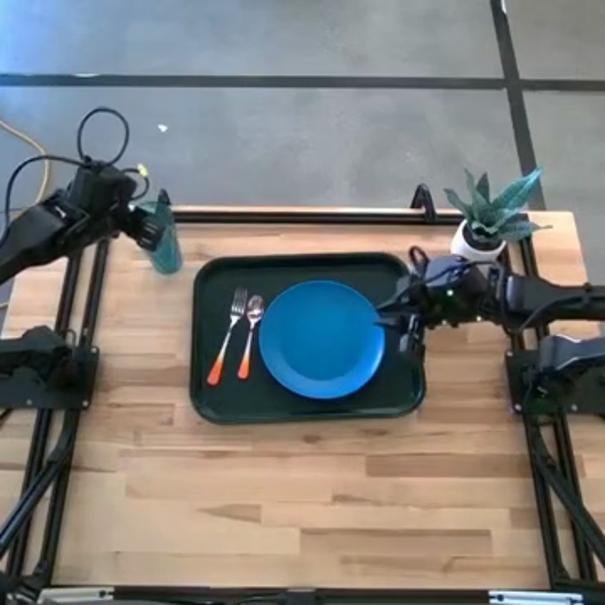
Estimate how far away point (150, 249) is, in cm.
92.1
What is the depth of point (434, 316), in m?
0.867
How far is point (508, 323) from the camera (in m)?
0.784
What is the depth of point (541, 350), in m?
0.922
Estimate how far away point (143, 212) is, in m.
0.933
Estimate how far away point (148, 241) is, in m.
0.916
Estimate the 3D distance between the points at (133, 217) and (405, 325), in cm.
49.8
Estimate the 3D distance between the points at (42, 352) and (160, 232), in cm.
27.7
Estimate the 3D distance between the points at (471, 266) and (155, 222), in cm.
51.5
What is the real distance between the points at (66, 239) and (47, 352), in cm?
23.5
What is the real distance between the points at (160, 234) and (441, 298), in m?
0.479
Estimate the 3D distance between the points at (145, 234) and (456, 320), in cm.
53.5
